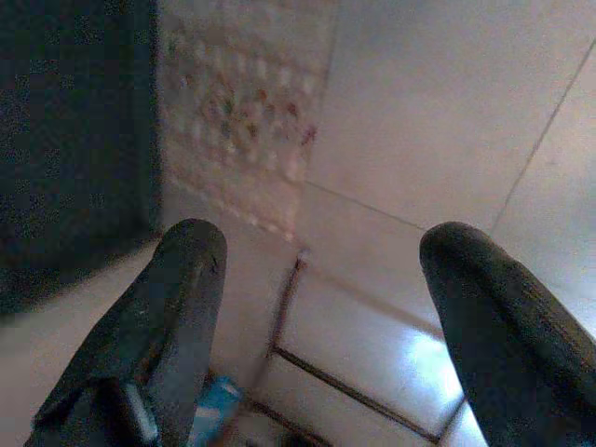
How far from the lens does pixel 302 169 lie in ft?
2.418

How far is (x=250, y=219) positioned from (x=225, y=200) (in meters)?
0.073

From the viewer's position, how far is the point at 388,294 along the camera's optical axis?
0.742 metres

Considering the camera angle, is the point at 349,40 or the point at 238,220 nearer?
the point at 349,40

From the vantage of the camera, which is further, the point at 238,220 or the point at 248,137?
the point at 238,220

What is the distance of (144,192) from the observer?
938 mm

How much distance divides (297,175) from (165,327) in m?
0.694

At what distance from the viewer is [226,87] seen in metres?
0.749

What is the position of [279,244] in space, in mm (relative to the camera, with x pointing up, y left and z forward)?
(-50, 47, 835)

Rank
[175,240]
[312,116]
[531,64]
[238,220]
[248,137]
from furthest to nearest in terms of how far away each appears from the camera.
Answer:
1. [238,220]
2. [248,137]
3. [312,116]
4. [531,64]
5. [175,240]

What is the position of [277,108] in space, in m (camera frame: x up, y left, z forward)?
(0.214, 0.046, 0.713)

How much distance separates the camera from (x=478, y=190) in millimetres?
596

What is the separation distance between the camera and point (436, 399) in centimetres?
78.6

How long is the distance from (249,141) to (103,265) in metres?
0.458

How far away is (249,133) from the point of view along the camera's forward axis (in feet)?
2.506

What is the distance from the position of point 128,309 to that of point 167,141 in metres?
0.891

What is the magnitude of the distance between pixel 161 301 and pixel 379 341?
2.592 ft

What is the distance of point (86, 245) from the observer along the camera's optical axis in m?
0.858

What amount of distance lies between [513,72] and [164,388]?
60.0 centimetres

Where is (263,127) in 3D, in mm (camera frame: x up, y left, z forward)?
(186, 75, 742)

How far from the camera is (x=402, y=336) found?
76.2cm

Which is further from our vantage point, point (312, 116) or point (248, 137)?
point (248, 137)

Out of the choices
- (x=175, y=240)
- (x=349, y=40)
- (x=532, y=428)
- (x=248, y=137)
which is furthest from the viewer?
(x=248, y=137)
